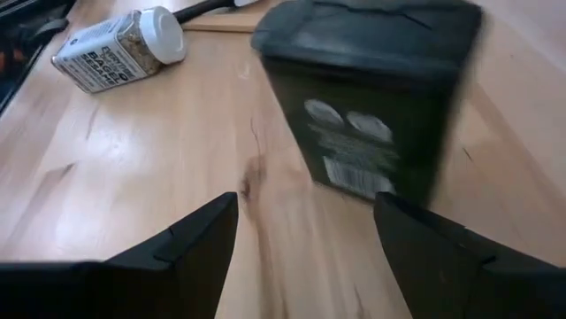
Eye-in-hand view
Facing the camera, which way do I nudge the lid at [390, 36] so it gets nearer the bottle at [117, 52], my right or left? right
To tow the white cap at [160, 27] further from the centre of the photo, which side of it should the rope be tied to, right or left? left
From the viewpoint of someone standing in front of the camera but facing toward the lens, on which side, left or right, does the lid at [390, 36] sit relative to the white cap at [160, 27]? left
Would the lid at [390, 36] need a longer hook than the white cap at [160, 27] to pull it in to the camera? no
